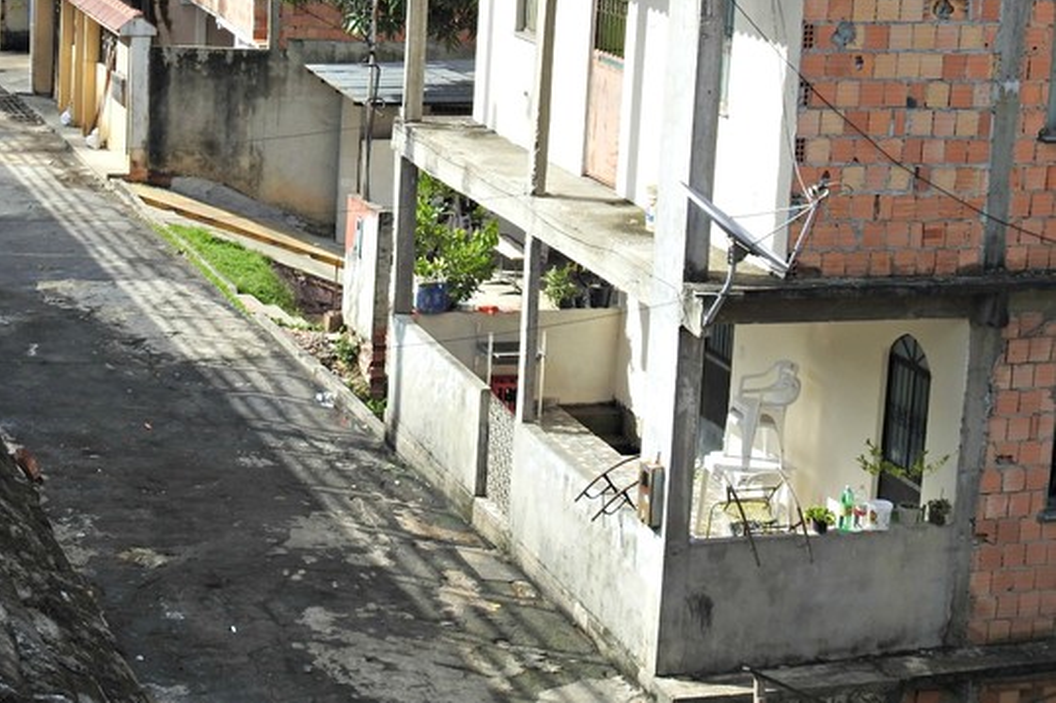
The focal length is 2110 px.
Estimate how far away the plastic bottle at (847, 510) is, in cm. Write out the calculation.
Edges: (848, 485), (846, 530)
Actual size ≈ 29.1 cm
Size in pixels = sqrt((848 - 846)^2 + (530 - 485)^2) = 45 px
Distance from the camera = focal length * actual size / size in pixels = 2110 * 29.1 / 45 = 1364.5 cm
